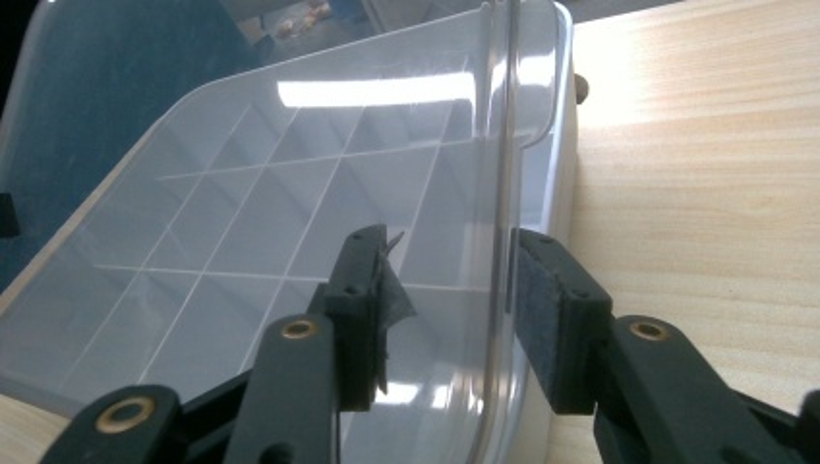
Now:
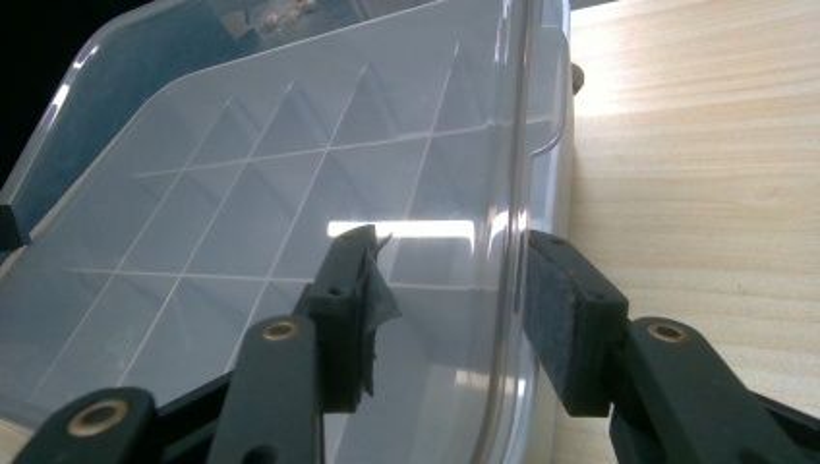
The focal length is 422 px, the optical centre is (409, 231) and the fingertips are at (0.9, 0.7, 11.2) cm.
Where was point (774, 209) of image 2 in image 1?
[767, 218]
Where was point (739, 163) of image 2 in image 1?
[735, 173]
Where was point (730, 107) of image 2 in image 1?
[728, 119]
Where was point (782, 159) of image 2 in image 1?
[776, 170]
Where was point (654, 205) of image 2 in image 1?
[652, 213]
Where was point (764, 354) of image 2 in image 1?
[752, 356]
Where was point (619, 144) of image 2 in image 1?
[621, 153]
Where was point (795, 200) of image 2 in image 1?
[788, 209]
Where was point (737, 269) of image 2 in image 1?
[730, 275]
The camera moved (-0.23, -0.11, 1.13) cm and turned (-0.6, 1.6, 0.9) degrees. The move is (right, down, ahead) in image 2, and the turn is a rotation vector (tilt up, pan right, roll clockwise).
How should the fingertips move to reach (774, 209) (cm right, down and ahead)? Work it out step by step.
In image 1: (767, 218)
Lens distortion: small
With the camera's turn undone = (767, 218) rotated by (0.6, -1.6, -0.9) degrees = (747, 209)
Disparity in x = 747 - 774 = -27 px
Pixels from centre = 747 - 409 = 338 px
Depth = (focal length × move right - pixels from centre × move ahead) / disparity = (422 × (-0.23) - 338 × 1.13) / (-27) = (-97.06 - 381.94) / (-27) = -479 / (-27) = 17.7 cm
Right of the camera ≈ 15.5 cm
Down from the camera ≈ -0.9 cm
From the fingertips = (right, down, depth) - fingertips = (15.5, -0.9, 17.7) - (0.9, 0.7, 11.2) = (14.6, -1.6, 6.5) cm
If I closed now, would that point be between the fingertips? no
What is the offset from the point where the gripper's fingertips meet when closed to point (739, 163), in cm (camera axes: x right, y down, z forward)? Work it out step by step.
In image 1: (735, 173)
Lens distortion: small
With the camera's turn undone = (735, 173) rotated by (0.6, -1.6, -0.9) degrees = (716, 165)
Disparity in x = 716 - 739 = -23 px
Pixels from centre = 716 - 409 = 307 px
Depth = (focal length × move right - pixels from centre × move ahead) / disparity = (422 × (-0.23) - 307 × 1.13) / (-23) = (-97.06 - 346.91) / (-23) = -443.97 / (-23) = 19.3 cm
Right of the camera ≈ 15.3 cm
Down from the camera ≈ -3.2 cm
From the fingertips = (right, down, depth) - fingertips = (15.3, -3.2, 19.3) - (0.9, 0.7, 11.2) = (14.4, -3.9, 8.1) cm
If I closed now, would that point be between the fingertips? no
